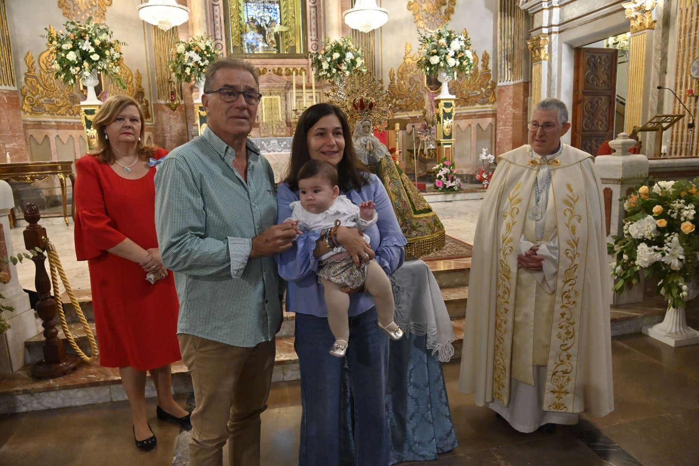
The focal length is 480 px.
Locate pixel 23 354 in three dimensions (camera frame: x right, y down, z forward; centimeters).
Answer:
(-236, 87, 349)

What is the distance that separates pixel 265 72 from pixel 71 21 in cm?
456

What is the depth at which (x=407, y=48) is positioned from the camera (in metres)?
11.7

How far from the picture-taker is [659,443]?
8.79 ft

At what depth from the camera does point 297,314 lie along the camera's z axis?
1.93 m

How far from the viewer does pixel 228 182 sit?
1765mm

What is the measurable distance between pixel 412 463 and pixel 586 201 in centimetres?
168

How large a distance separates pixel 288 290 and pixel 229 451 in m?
0.80

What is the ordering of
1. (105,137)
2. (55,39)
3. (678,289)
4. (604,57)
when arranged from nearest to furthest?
(105,137), (678,289), (55,39), (604,57)

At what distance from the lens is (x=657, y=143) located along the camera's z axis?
26.1ft

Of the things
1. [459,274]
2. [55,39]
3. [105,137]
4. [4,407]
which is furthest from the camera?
[55,39]

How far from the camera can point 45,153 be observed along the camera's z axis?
9.09 meters

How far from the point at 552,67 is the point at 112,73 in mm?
8509

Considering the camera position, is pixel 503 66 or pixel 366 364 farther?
pixel 503 66

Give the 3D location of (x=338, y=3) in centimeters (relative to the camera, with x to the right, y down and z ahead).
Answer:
(-24, -524, 1101)

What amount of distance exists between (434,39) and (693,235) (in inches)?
270

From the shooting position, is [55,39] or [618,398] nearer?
[618,398]

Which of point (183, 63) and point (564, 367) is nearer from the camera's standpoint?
point (564, 367)

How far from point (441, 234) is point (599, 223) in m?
0.90

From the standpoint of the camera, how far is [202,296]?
69.6 inches

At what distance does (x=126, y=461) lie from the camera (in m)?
2.63

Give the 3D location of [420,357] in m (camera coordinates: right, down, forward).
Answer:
(0.36, 0.64, 2.48)

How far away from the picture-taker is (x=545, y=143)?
262cm
